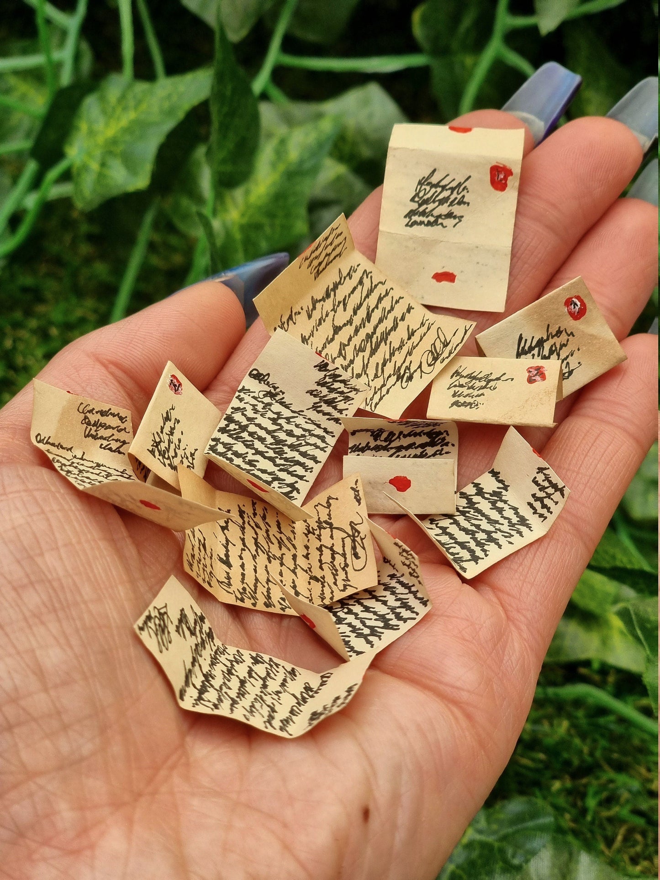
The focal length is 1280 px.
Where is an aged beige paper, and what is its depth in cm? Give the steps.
Pixel: (239, 672)
Edges: (134, 626), (337, 711)
Apparent span = sqrt((337 - 134)^2 + (711 - 626)^2) = 220 px
True span: about 2.4 cm
Depth = focal length * true span / apparent span = 1280 * 2.4 / 220 = 14.0 cm
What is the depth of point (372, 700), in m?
0.140
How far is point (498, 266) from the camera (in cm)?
16.9
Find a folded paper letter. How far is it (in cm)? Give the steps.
Pixel: (361, 320)
Edges: (287, 267), (434, 375)
Apparent span = sqrt((434 - 287)^2 + (375 - 267)^2) = 182 px
True span: about 2.4 cm
Depth = focal length * true span / apparent span = 1280 * 2.4 / 182 = 16.9 cm
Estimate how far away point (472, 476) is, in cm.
16.5
